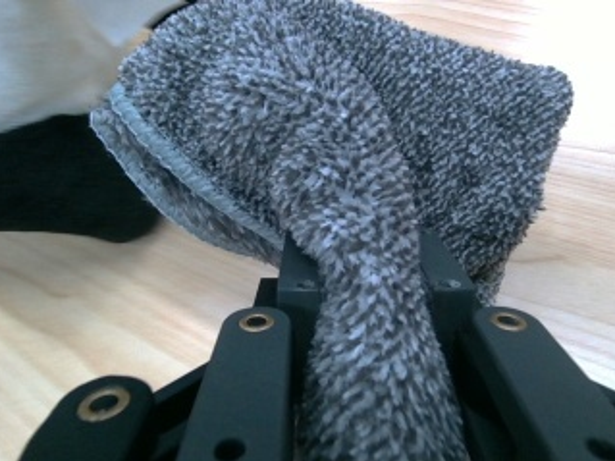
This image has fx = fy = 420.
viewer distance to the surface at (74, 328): 18.3cm
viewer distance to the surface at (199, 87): 9.8cm
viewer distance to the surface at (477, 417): 6.4cm
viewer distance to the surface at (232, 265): 18.1cm
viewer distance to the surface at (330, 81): 9.3cm
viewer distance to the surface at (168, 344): 17.0cm
